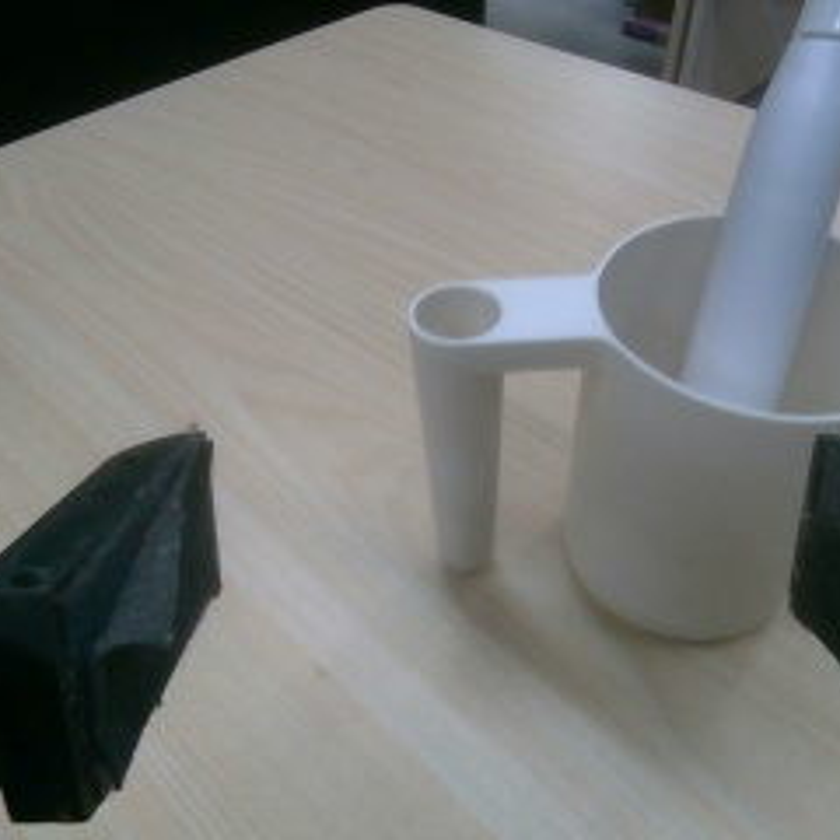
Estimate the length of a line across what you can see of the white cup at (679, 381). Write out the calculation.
Real span ≈ 11.4 cm
Endpoints: (659, 225), (713, 638)
Span in pixels = √((713 − 659)² + (638 − 225)²) = 417 px
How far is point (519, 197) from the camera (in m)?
0.392
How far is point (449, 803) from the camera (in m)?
0.194
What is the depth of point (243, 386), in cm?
30.2
